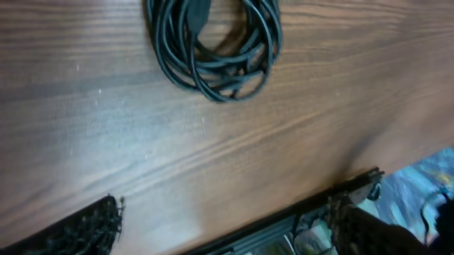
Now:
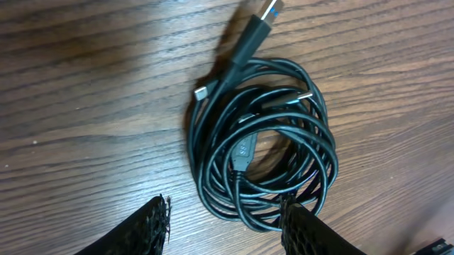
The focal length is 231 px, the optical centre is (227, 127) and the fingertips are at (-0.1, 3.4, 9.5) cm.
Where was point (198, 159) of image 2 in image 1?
[156, 14]
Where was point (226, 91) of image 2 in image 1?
out of view
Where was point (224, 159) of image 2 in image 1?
[182, 15]
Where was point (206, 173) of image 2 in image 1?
[163, 28]
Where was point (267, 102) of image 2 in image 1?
out of view
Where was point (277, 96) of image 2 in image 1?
out of view
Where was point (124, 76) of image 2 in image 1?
out of view
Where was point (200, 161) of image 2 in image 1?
[157, 15]
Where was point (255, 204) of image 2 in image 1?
[212, 75]
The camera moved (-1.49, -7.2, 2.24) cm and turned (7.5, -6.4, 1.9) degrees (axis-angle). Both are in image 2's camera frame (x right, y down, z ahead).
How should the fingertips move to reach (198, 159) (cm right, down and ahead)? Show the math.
Same point in image 1: (156, 14)
Lens distortion: small
Corrected for the turn = (156, 14) rotated by (-7.5, 6.4, -1.9) degrees = (183, 54)
Parallax in y = 54 - 159 = -105 px
Pixels from centre = 54 - 127 = -73 px
Depth = (focal length * move down - pixels from centre * move ahead) / parallax = (231 * (-7.2) - (-73) * 2.24) / (-105) = (-1663.2 - (-163.52)) / (-105) = -1499.68 / (-105) = 14.3 cm
Right of the camera = (x - centre x) * depth / focal length = (198 - 227) * 14.3 / 231 = -1.8 cm
Down from the camera = (y - centre y) * depth / focal length = (159 - 127) * 14.3 / 231 = 2.0 cm
Offset = (right, down, depth) - fingertips = (-1.8, 2.0, 14.3) - (-0.1, 3.4, 9.5) = (-1.7, -1.4, 4.8) cm
Between the fingers? no
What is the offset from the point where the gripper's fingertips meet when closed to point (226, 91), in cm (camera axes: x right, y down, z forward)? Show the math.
Same point in image 1: out of view, so can't triangulate
Depth by eye: about 13.7 cm
Right of the camera = (x - centre x) * depth / focal length = (226 - 227) * 13.7 / 231 = -0.1 cm
Down from the camera = (y - centre y) * depth / focal length = (91 - 127) * 13.7 / 231 = -2.1 cm
Offset = (right, down, depth) - fingertips = (-0.1, -2.1, 13.7) - (-0.1, 3.4, 9.5) = (0.0, -5.5, 4.2) cm
Between the fingers? no
